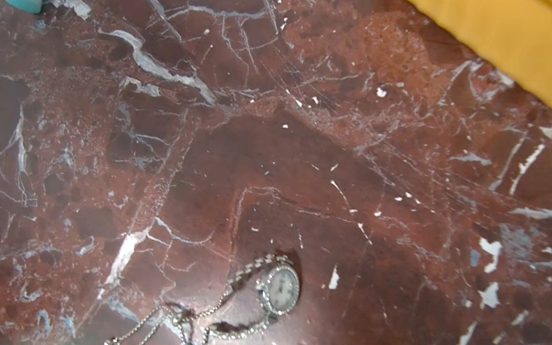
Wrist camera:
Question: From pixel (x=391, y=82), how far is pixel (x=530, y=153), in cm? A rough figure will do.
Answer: About 9 cm.

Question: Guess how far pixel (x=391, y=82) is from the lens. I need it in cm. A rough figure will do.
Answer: About 18 cm.

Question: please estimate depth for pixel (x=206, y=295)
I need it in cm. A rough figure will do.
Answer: About 18 cm.

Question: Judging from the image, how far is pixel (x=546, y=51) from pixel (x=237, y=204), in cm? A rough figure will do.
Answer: About 18 cm.

